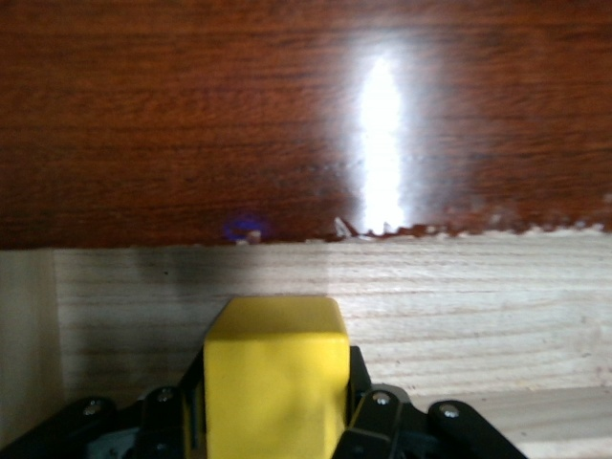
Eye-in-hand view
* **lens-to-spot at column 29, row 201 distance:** 83 mm
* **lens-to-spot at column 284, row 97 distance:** 87 mm
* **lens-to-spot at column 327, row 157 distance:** 89 mm
